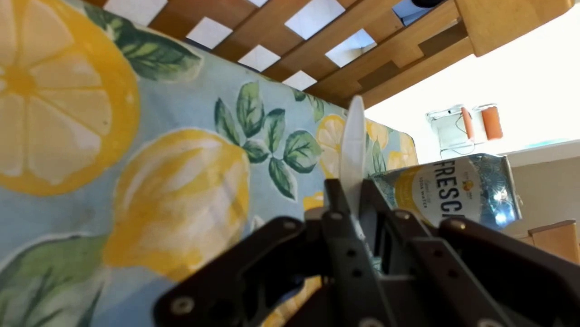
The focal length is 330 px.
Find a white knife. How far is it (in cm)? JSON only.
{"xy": [353, 145], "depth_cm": 16.1}
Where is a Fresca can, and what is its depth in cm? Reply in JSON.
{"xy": [442, 190], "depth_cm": 27.7}
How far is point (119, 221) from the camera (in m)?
0.128
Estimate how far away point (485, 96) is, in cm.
369.7
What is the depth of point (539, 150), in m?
2.019
